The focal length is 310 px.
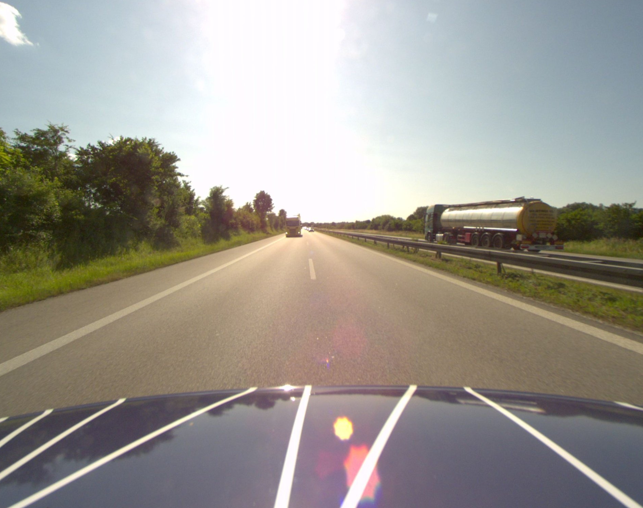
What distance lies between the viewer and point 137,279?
10.6m

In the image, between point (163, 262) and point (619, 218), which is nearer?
point (163, 262)

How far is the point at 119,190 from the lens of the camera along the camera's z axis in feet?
76.8

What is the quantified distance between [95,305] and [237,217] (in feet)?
137

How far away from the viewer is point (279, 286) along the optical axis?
28.3 ft

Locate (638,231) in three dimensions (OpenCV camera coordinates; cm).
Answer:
(2657, -197, 2727)

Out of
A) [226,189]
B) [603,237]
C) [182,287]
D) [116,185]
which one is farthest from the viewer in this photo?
[226,189]

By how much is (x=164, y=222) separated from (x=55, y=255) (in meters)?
13.5

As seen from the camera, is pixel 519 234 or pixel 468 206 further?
pixel 468 206

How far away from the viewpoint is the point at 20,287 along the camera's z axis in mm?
8830

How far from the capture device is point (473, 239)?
2293 centimetres

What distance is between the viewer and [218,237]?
111 ft

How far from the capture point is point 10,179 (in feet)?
37.5

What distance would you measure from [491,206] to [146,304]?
22444 millimetres

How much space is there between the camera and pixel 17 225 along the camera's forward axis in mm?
10902

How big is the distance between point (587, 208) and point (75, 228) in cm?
2456

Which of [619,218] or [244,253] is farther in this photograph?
[619,218]

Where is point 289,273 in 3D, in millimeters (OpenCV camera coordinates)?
(-1218, 671, 11294)

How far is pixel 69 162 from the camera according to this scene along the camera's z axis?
18.4m

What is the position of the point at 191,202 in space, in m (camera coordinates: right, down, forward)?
(-16.32, -6.38, 37.51)

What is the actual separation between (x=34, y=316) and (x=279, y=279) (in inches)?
233

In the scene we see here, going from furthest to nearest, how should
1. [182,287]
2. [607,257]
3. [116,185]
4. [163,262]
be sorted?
[116,185]
[607,257]
[163,262]
[182,287]

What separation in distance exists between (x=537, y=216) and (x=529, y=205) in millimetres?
1781
